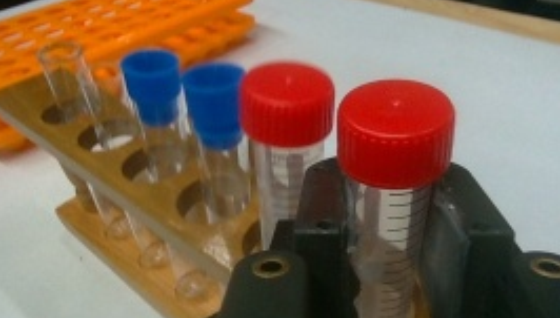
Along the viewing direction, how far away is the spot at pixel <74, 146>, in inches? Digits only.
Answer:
7.0
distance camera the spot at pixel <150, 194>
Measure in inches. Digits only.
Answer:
5.9
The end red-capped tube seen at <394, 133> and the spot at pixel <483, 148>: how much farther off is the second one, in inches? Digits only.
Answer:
8.1
